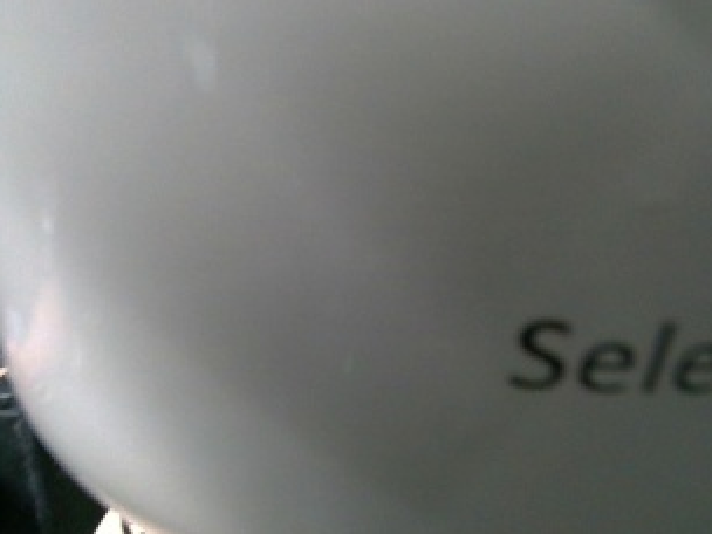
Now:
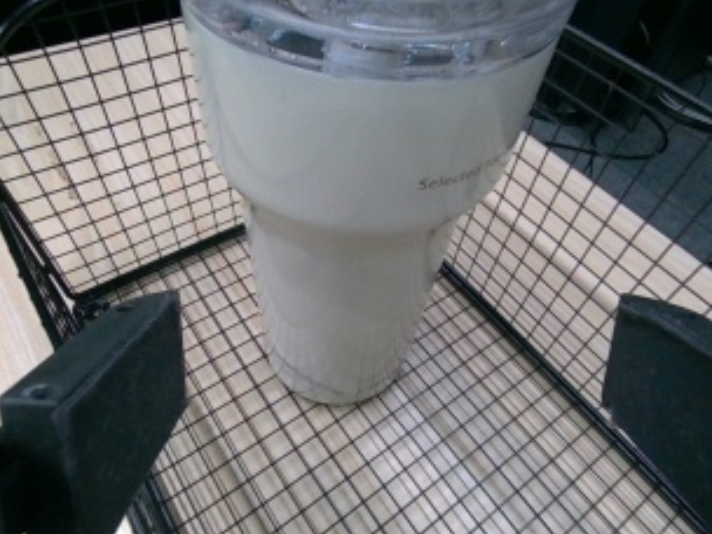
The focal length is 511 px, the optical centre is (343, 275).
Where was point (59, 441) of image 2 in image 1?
on the gripper
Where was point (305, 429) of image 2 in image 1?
out of view
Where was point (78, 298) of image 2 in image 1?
out of view
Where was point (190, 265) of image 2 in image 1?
out of view
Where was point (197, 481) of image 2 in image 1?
out of view
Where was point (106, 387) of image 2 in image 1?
on the gripper
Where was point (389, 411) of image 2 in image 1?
out of view
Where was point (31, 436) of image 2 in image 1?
on the gripper
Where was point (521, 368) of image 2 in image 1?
out of view
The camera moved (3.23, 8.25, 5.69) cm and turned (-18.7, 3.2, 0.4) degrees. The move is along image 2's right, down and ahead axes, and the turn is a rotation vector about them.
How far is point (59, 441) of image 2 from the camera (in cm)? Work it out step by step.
Match in image 1: it moves with the camera, so can't triangulate
Depth by eye ~ 5.9 cm
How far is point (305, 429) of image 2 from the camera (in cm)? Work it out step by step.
Match in image 1: out of view, so can't triangulate
Depth by eye ~ 25.6 cm
